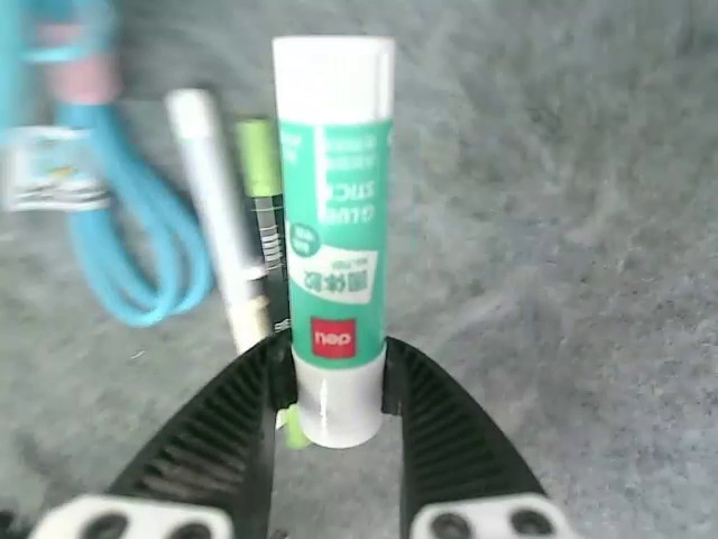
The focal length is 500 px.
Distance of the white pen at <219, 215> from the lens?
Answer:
The estimated depth of the white pen at <219, 215> from the camera is 18.1 cm.
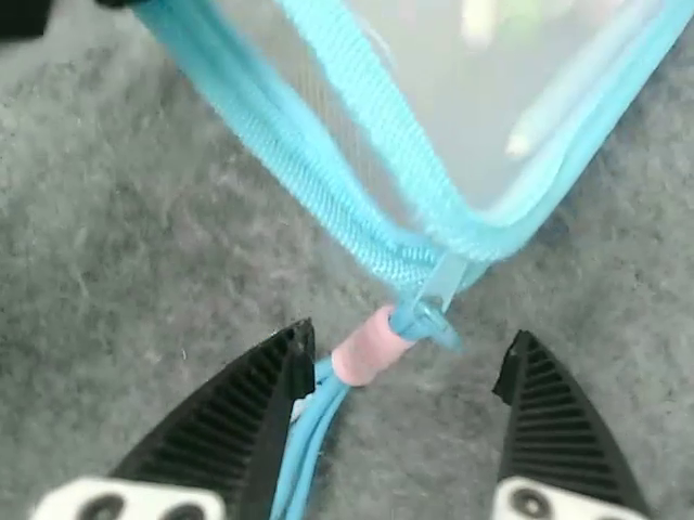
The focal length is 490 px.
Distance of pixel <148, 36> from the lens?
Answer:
The estimated depth of pixel <148, 36> from the camera is 19.2 cm.
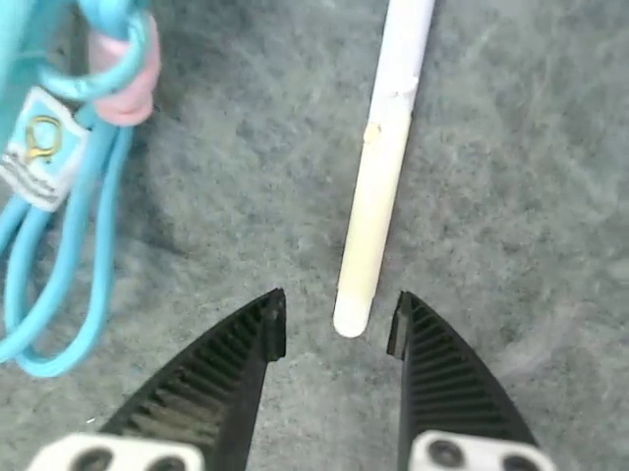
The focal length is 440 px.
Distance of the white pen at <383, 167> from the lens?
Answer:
The estimated depth of the white pen at <383, 167> from the camera is 13.2 cm.
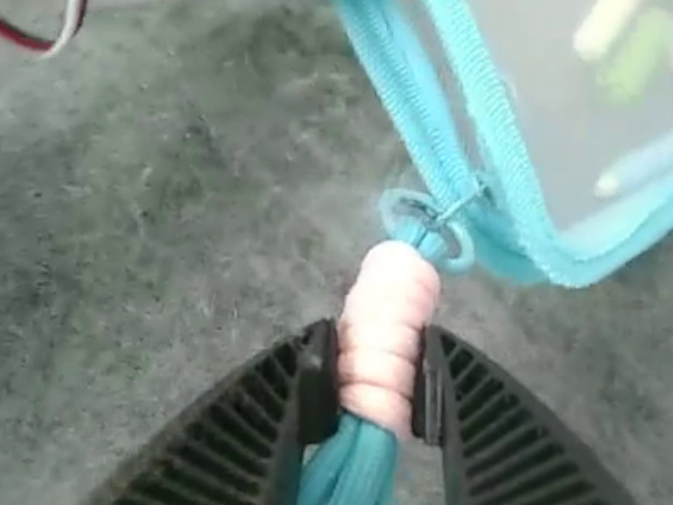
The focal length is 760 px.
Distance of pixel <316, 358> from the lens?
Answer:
The estimated depth of pixel <316, 358> from the camera is 12.1 cm.
